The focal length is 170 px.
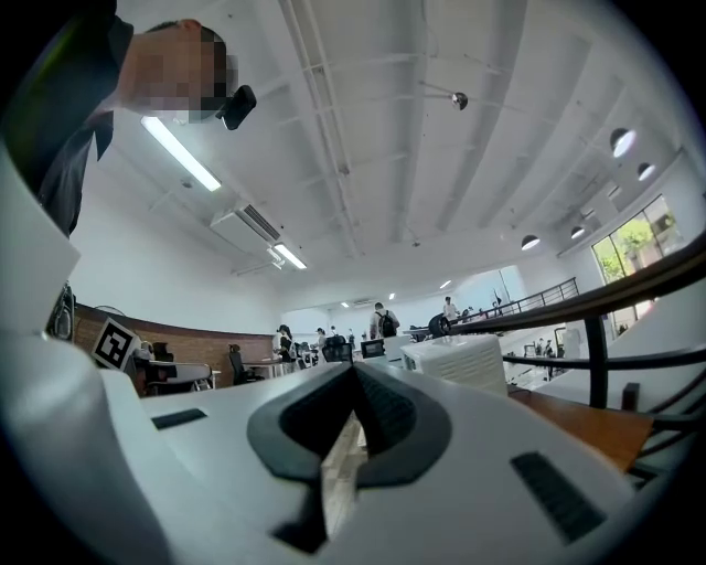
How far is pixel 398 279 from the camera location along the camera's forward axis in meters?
4.521

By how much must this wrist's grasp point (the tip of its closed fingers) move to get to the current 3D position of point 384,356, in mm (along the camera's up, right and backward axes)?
(-912, 391, -1842)

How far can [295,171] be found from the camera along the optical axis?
2.164 m

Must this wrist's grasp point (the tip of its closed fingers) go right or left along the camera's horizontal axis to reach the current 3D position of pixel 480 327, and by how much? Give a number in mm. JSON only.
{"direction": "right", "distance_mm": 747}

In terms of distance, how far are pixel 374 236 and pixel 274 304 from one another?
3453mm

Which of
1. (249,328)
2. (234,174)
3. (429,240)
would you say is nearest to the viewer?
(234,174)

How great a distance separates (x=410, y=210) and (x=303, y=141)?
2.593 m

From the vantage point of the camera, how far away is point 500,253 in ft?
13.328

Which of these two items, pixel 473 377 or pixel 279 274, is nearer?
pixel 473 377

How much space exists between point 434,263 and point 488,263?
1.716m

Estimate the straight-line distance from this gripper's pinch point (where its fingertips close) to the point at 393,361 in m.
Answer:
1.777

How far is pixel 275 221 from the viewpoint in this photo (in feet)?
9.730

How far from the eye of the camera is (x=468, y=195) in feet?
10.145

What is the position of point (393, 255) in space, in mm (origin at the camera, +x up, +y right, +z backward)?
(692, 1130, -4641)

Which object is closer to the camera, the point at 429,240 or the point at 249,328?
the point at 249,328

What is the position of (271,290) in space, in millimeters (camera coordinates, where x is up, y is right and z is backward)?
(-329, -2425, -4646)

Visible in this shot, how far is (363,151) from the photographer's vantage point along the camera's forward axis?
83.27 inches

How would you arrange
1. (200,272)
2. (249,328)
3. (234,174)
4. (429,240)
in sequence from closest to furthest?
(234,174) < (200,272) < (249,328) < (429,240)

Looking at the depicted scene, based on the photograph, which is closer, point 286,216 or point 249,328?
point 286,216

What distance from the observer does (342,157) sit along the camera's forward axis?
2.086m

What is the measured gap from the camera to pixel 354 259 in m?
4.768

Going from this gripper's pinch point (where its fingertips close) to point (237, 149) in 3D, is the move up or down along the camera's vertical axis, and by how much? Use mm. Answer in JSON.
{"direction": "up", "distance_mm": 1773}

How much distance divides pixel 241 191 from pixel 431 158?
3119 millimetres

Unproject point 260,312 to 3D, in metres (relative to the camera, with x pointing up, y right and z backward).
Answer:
(-0.877, -2.451, -4.030)

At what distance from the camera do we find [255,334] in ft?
12.089

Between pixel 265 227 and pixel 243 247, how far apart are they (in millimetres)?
715

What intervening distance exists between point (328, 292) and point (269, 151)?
3623 mm
